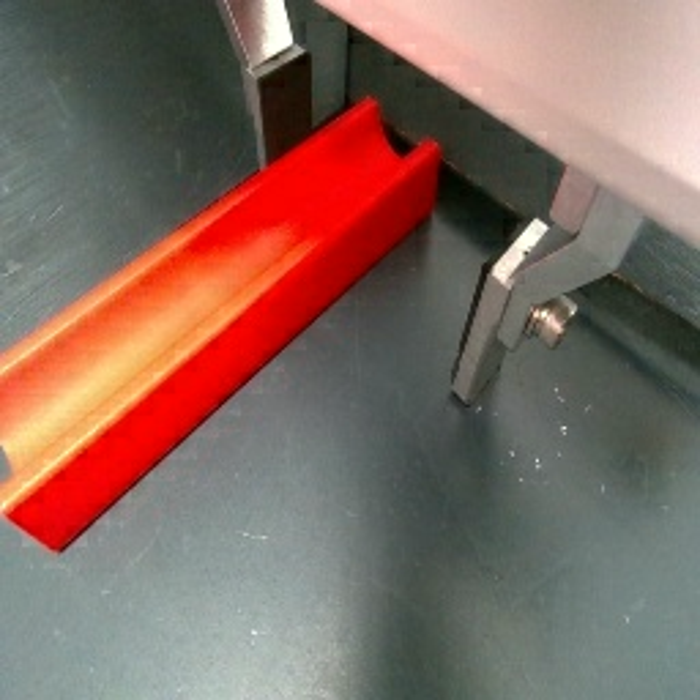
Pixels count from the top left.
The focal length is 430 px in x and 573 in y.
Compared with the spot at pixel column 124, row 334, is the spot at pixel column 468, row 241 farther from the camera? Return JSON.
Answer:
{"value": true}
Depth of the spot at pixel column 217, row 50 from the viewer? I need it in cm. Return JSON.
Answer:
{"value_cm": 16.4}
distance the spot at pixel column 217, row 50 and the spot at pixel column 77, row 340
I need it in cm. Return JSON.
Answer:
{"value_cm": 10.0}
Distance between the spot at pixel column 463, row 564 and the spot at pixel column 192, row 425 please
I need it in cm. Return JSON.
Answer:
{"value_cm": 8.2}
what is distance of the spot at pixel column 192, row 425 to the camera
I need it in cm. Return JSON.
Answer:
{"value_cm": 12.8}
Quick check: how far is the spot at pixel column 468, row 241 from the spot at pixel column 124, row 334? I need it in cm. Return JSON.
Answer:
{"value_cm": 12.0}
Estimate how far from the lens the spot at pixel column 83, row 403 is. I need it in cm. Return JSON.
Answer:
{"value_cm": 11.6}
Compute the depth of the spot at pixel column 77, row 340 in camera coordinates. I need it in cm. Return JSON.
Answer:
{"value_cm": 11.7}
